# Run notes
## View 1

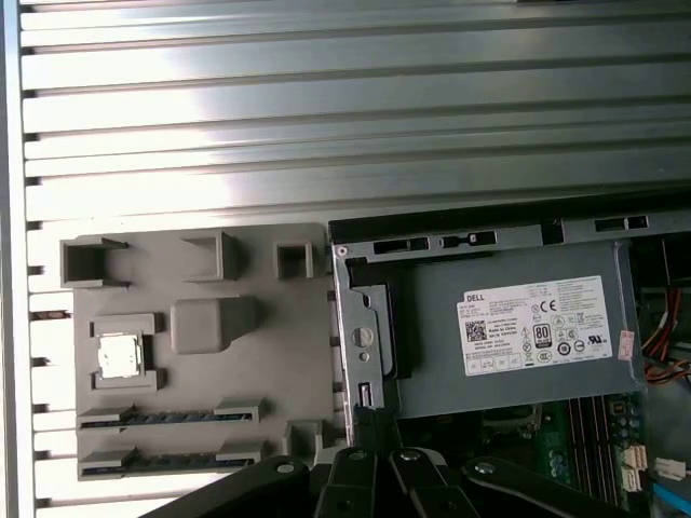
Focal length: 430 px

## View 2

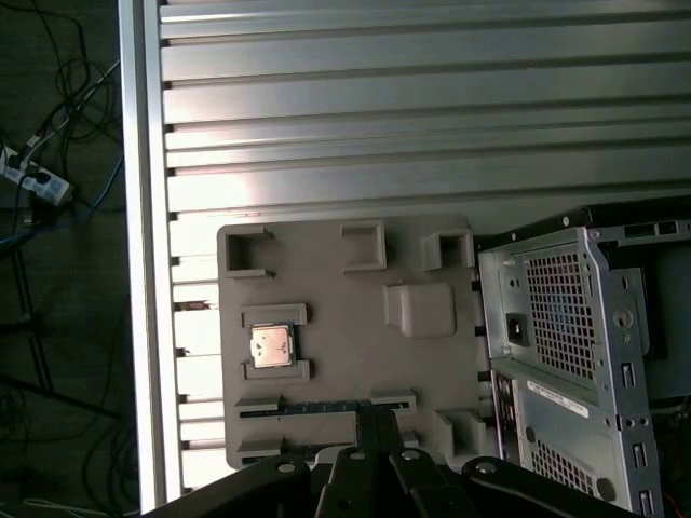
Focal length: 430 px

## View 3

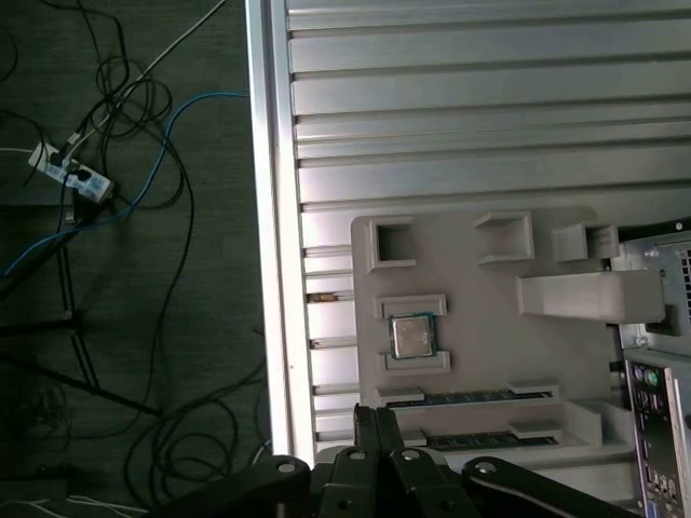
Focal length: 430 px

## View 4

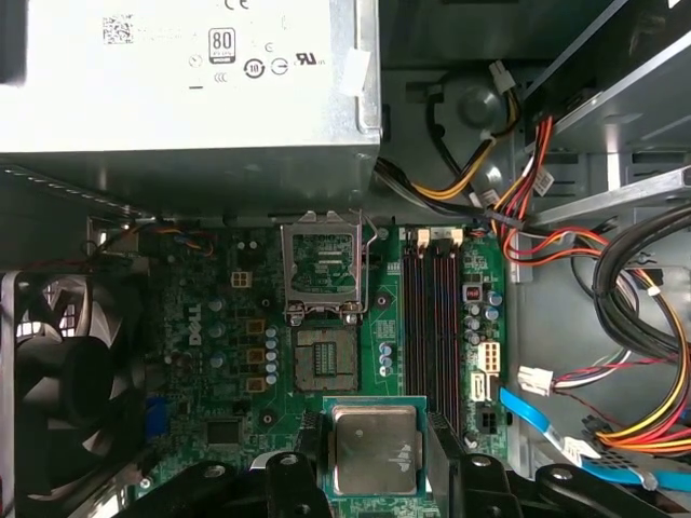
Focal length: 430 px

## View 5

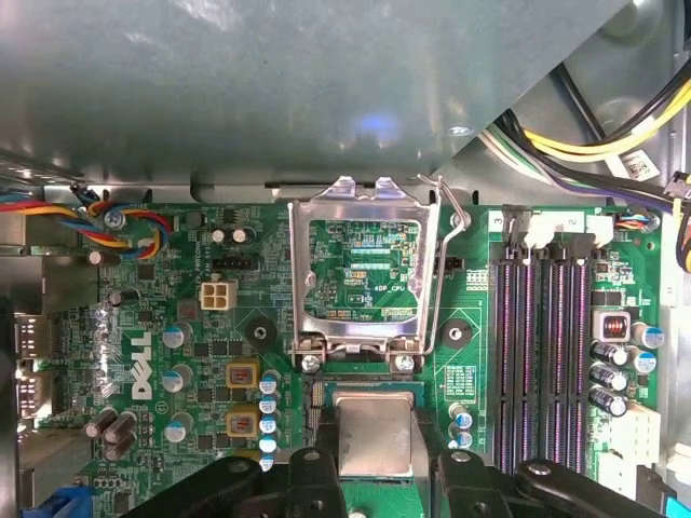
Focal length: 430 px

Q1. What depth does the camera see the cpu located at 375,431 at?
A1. ~0.157 meters

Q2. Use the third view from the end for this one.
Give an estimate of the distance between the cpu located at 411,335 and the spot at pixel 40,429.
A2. ~1.315 meters

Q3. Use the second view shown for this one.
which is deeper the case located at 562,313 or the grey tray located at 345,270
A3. The grey tray

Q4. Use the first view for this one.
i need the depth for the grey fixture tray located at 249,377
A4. ~0.364 meters

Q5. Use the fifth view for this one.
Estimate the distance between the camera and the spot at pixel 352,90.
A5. ~0.071 meters

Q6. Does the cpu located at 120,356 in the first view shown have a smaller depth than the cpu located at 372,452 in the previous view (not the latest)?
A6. No

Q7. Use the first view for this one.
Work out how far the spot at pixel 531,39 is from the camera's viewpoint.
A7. ~0.392 meters

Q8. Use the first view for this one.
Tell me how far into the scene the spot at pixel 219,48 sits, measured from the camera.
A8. ~0.385 meters

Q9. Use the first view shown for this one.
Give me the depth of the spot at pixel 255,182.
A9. ~0.380 meters

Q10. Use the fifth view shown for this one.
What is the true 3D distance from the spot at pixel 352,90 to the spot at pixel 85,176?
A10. ~0.124 meters

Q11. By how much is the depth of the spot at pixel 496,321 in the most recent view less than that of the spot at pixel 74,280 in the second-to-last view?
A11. 0.033 meters

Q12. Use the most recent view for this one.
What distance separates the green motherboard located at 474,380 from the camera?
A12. ~0.165 meters

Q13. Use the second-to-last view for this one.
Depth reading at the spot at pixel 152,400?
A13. ~0.269 meters

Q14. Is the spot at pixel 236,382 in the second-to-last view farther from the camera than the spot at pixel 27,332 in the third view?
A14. No

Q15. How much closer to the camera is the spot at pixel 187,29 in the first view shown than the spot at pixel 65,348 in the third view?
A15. 0.809 meters

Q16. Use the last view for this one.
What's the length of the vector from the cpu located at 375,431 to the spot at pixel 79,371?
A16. ~0.116 meters

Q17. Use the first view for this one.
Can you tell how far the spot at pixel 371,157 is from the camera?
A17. ~0.383 meters

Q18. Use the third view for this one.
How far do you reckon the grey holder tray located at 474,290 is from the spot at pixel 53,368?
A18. ~1.277 meters

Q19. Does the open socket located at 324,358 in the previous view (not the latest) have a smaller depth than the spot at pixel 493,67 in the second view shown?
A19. Yes

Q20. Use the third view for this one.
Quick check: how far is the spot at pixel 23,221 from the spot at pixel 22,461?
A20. ~0.680 meters

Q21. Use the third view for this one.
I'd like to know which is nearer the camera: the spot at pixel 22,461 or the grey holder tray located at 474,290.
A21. The grey holder tray located at 474,290

